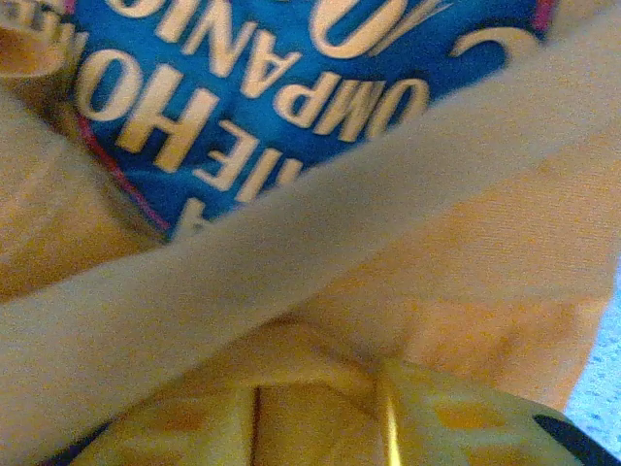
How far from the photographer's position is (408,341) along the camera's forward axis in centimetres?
10.4

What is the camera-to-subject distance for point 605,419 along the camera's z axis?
0.522 feet

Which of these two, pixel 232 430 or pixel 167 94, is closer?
pixel 232 430

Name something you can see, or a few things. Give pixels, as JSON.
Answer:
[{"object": "pale hem band", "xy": [291, 233]}]

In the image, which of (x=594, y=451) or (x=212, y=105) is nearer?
(x=594, y=451)

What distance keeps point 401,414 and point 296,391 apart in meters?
0.026

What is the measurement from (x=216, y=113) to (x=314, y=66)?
34 mm

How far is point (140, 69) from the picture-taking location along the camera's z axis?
4.54 inches

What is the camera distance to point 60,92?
113mm

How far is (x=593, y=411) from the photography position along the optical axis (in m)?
0.159

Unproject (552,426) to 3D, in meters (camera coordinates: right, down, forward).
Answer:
(0.038, 0.030, 0.060)

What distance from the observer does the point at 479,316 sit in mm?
110

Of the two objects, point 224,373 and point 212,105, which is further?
point 212,105

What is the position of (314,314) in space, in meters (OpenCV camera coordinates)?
(0.001, 0.020, 0.098)

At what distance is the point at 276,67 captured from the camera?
0.392ft

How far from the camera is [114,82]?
4.50 inches

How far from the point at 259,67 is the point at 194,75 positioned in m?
0.020

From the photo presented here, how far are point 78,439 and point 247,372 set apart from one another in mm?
32
